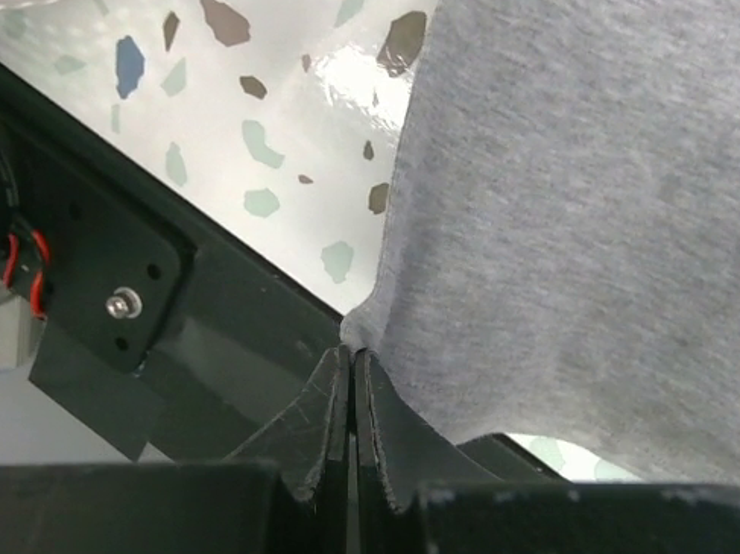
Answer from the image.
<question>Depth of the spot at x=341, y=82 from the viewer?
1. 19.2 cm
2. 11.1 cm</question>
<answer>1. 19.2 cm</answer>
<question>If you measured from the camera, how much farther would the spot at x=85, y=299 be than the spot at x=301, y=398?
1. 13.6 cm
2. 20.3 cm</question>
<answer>1. 13.6 cm</answer>
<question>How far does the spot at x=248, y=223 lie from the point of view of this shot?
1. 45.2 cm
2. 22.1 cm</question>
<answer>2. 22.1 cm</answer>
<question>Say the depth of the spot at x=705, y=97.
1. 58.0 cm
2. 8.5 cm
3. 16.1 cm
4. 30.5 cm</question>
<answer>3. 16.1 cm</answer>
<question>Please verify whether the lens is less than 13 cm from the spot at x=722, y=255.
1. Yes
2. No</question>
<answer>2. No</answer>
